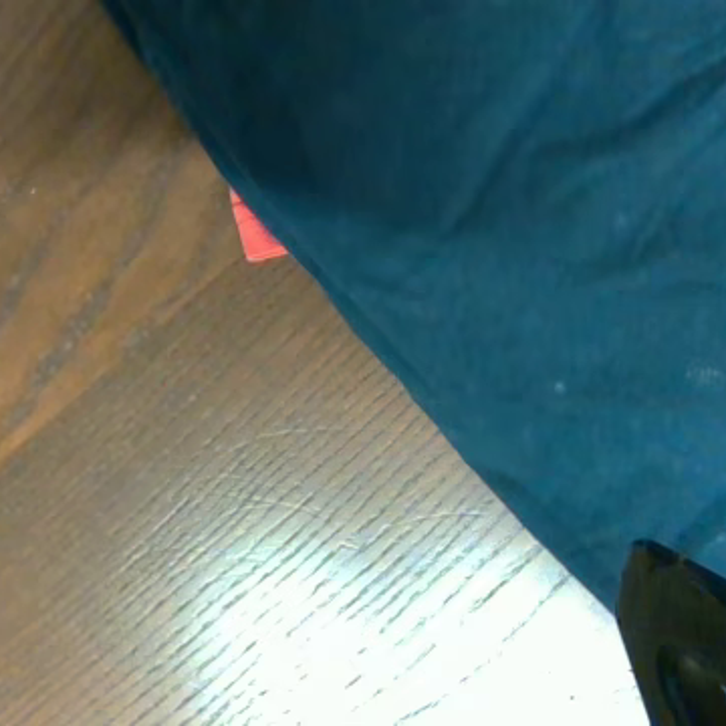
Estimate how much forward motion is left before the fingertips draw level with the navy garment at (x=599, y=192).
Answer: approximately 13 cm
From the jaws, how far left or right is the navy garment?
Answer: 10 cm to the right
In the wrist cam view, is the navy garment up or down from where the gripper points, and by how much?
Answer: 3 cm up
